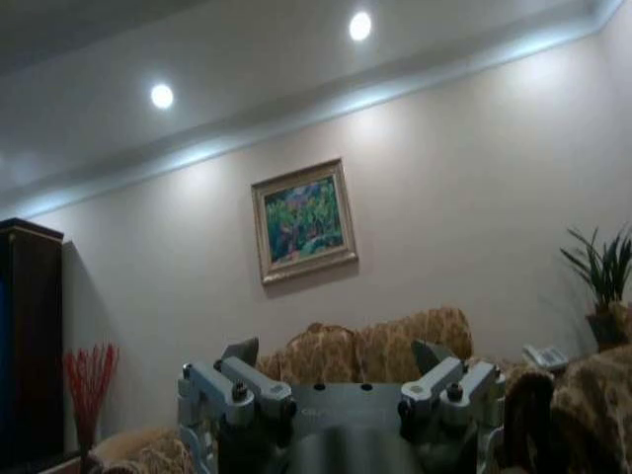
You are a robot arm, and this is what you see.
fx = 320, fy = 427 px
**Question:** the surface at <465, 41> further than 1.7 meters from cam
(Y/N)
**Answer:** Y

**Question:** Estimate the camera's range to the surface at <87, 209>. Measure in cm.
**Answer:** 299.5 centimeters

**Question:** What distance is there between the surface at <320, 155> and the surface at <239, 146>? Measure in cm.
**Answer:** 74.9 centimeters

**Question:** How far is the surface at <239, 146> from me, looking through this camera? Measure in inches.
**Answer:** 114.9 inches

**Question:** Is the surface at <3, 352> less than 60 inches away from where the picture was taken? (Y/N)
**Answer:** N

